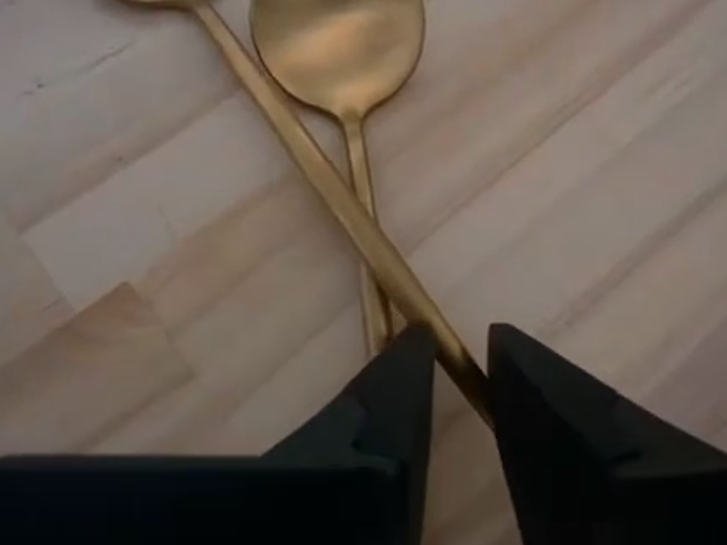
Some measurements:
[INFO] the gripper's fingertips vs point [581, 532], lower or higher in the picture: higher
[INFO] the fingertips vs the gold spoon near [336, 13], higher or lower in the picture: lower
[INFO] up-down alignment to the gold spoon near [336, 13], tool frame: up by 0.064 m
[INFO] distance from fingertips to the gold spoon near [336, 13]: 0.081 m
